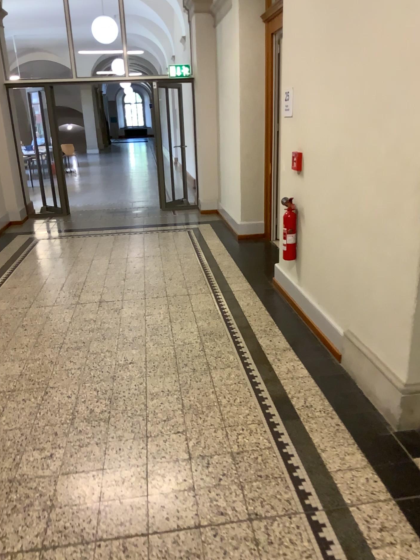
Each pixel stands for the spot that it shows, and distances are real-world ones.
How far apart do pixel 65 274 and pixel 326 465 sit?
3553 millimetres

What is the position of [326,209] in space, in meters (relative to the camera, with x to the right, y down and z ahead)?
(0.78, -0.48, 3.18)

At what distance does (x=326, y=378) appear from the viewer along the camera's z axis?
113 inches

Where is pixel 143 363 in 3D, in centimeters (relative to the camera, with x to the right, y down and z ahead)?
(-44, 55, 315)

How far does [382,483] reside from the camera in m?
2.03

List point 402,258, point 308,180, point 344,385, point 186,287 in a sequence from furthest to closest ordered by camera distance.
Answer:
point 186,287 > point 308,180 > point 344,385 > point 402,258

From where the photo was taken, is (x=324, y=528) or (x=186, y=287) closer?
(x=324, y=528)

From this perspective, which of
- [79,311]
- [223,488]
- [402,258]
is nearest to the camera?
[223,488]

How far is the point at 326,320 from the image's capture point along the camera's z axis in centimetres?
332

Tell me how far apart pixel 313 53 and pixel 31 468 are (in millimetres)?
2991

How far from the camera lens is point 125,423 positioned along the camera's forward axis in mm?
2523

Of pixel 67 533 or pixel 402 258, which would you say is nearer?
pixel 67 533

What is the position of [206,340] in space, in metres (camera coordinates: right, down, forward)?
(-0.03, 0.44, 3.45)

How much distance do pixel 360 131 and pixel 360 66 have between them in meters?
0.33

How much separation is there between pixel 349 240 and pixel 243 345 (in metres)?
1.05

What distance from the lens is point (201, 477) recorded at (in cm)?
213

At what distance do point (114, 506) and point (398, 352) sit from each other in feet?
4.89

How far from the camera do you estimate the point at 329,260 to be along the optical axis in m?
3.22

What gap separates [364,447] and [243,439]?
574 millimetres

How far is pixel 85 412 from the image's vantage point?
2.63 metres

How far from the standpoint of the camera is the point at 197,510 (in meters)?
1.94

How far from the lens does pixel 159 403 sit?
2696 millimetres

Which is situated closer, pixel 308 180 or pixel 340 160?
pixel 340 160
